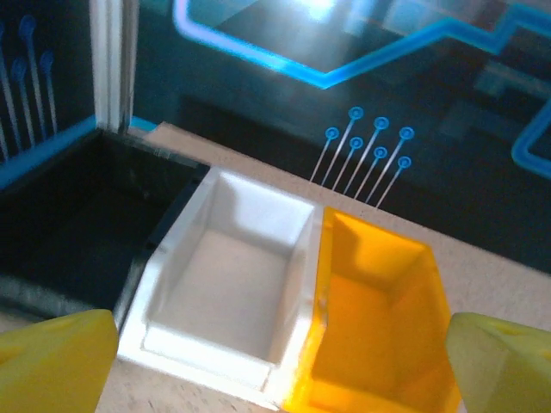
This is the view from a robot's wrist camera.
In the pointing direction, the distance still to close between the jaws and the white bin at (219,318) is fifteen centimetres.
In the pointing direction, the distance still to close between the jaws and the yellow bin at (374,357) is fifteen centimetres.
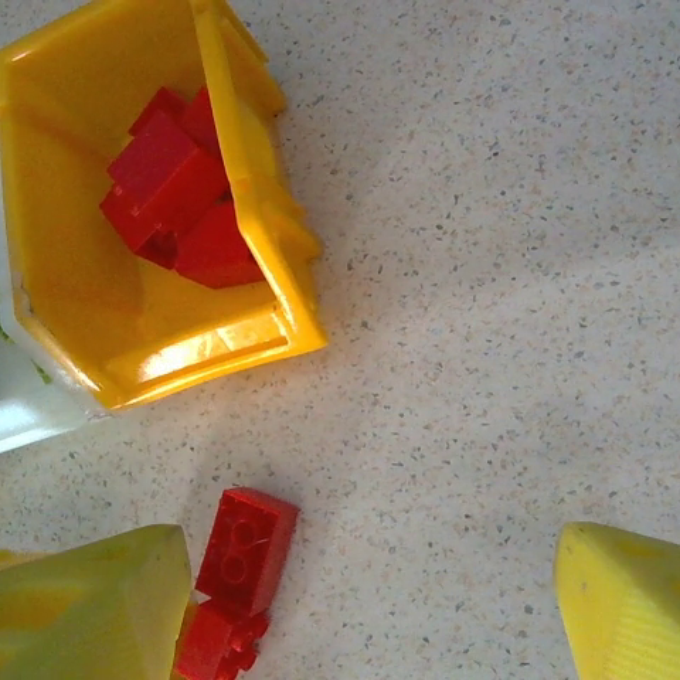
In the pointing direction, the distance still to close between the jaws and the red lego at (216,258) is nineteen centimetres.
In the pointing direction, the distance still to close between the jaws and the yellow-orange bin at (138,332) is twenty centimetres.
